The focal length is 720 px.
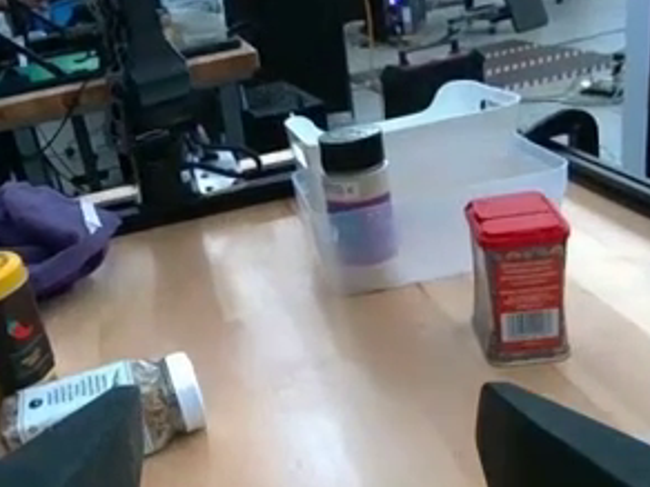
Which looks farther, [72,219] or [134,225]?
[134,225]

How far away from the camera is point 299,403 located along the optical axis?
0.424 metres

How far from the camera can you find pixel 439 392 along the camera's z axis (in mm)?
418

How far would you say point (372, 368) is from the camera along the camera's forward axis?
450 mm

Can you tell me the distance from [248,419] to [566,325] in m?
0.191

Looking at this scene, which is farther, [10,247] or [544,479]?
[10,247]

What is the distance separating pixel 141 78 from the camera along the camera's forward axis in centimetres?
69.6

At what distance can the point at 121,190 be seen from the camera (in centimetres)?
79.5

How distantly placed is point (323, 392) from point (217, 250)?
0.267 metres

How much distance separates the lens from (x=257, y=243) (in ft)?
2.172

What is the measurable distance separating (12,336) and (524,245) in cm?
29.0

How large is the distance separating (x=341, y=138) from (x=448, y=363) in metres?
0.174

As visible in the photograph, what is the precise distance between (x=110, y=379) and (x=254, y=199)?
41.2 cm

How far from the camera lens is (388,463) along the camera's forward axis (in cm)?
36.6

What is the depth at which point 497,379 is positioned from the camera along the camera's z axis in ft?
1.388

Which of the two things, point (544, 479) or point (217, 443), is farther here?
point (217, 443)

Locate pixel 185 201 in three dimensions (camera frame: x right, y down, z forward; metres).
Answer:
(-0.150, -0.045, 0.758)

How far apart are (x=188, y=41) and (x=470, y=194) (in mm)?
2139

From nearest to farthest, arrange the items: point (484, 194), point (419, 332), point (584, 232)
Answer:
1. point (419, 332)
2. point (484, 194)
3. point (584, 232)

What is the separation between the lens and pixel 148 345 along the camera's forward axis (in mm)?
509

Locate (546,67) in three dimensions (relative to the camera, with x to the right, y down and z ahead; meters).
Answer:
(1.270, -1.017, 4.414)

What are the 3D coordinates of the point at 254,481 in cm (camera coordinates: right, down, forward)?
(-3.7, 12.4, 36.4)

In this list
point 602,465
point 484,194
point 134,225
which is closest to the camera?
point 602,465
